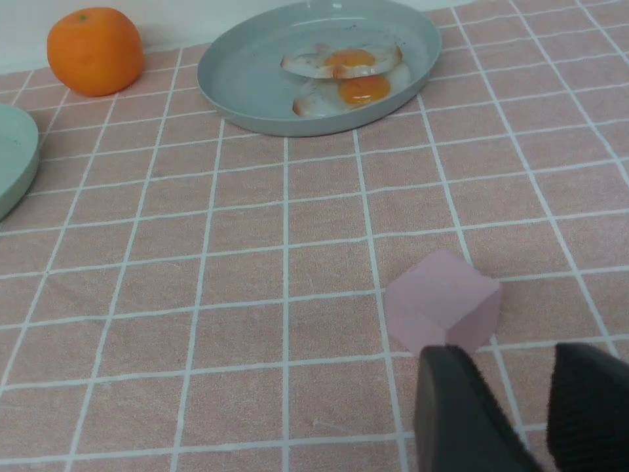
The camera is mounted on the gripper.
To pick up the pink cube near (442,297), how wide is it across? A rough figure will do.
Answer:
0.05 m
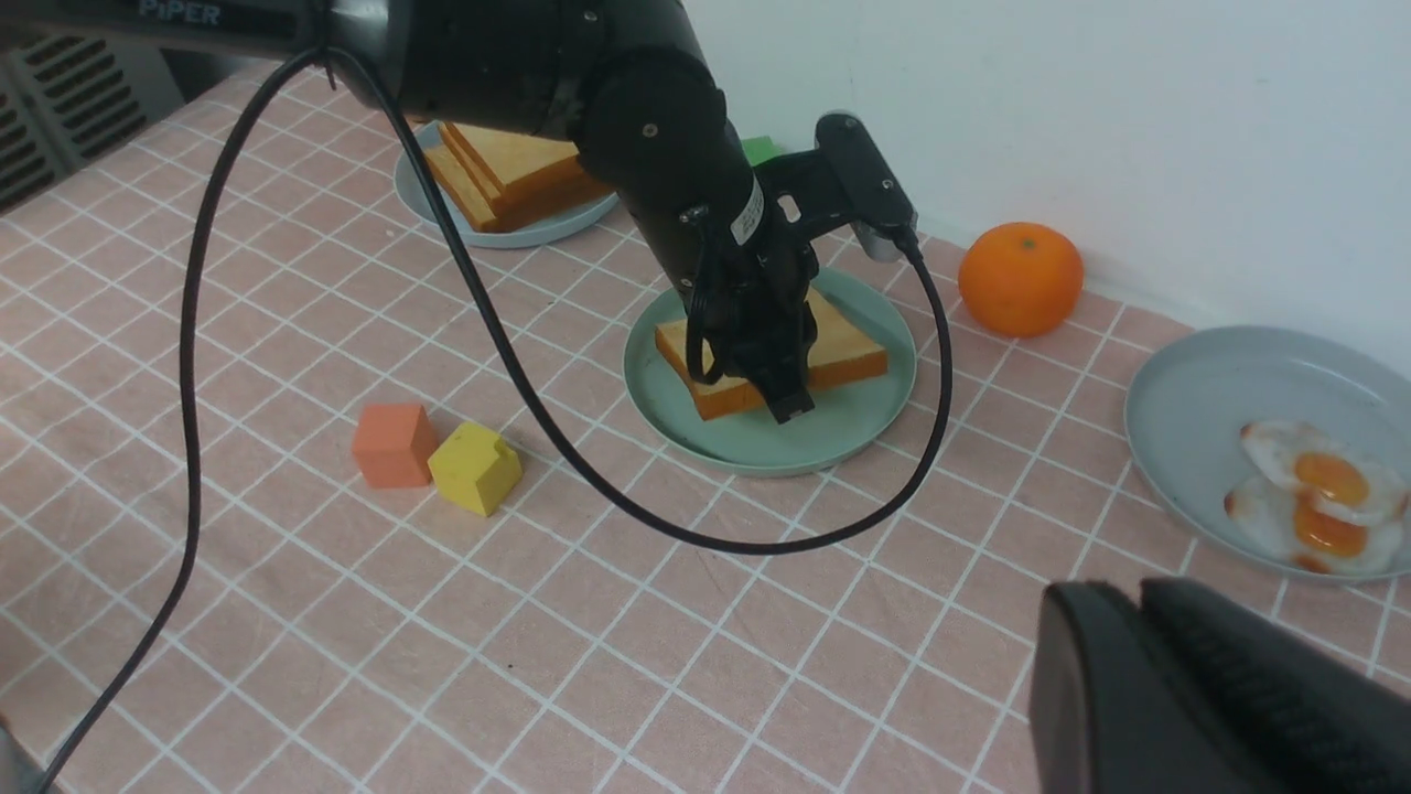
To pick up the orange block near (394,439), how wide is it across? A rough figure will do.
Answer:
0.05 m
